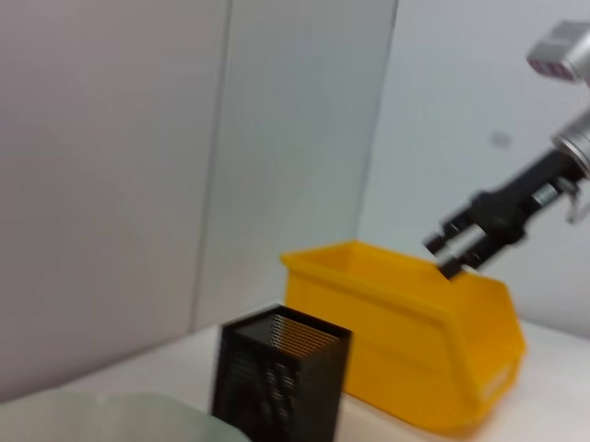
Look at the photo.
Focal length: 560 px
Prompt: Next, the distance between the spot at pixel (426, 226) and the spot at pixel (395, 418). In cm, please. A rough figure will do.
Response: Looks like 45cm.

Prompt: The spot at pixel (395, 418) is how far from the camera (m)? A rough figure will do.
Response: Somewhere near 0.52m.

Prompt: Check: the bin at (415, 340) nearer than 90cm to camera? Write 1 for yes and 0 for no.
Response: 1

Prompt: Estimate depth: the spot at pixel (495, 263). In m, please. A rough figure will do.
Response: 0.87m from the camera.

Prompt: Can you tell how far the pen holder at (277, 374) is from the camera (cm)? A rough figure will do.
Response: I'd say 37cm.

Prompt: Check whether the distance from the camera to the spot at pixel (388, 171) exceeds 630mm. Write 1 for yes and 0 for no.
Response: 1

